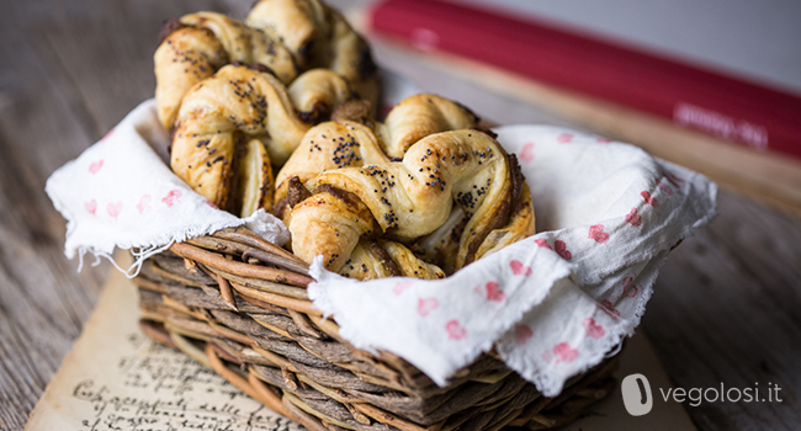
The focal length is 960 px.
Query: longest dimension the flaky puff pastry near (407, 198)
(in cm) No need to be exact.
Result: About 9 cm
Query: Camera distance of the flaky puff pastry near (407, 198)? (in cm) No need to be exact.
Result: About 38 cm
